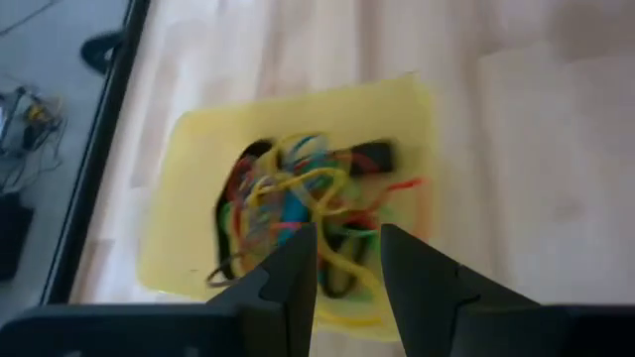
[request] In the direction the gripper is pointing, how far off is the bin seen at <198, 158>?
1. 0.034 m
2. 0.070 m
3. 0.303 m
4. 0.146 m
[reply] 4
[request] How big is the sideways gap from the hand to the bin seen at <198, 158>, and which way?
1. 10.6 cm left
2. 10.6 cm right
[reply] 1
